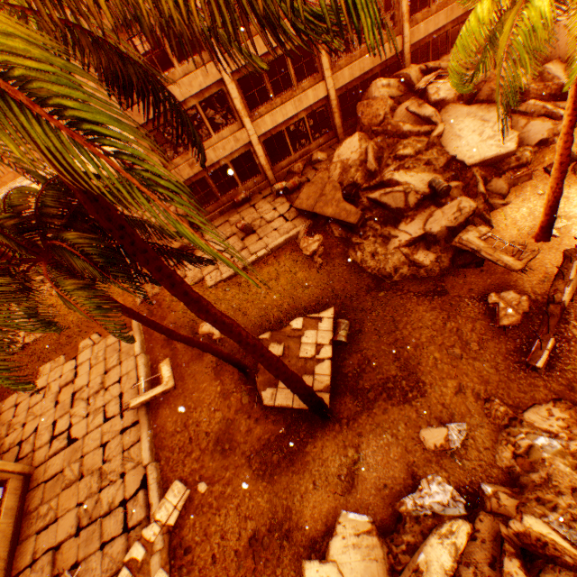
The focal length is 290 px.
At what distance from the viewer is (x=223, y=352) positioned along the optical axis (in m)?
8.66

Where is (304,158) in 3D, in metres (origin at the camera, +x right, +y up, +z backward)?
(0.95, 7.85, -17.39)

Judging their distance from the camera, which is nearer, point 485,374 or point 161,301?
point 485,374

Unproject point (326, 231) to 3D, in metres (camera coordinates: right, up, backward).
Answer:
(1.78, 2.65, -13.38)

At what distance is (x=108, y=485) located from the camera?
32.5ft

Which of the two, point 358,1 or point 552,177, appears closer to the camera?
point 358,1

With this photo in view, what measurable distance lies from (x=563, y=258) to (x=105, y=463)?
630 inches

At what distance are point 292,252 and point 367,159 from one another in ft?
19.7

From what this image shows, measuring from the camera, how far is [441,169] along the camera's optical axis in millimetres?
13031

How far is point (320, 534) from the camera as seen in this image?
22.8ft

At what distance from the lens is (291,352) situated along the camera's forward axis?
10.0 m

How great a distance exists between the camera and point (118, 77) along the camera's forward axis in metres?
4.20

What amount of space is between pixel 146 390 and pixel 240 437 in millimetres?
4992

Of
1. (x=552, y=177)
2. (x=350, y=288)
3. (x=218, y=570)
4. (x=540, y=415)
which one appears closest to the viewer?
(x=540, y=415)

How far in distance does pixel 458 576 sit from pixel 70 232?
29.9 feet

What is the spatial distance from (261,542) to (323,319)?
21.6ft

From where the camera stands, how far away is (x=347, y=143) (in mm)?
15227

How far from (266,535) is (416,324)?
7.40 meters

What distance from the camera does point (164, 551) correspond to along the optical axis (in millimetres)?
8070

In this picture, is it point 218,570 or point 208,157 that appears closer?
point 218,570

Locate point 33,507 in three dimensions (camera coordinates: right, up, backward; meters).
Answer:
(-9.17, -7.87, -10.39)

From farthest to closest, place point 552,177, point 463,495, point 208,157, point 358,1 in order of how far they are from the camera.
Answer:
point 208,157
point 552,177
point 463,495
point 358,1

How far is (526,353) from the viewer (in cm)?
762
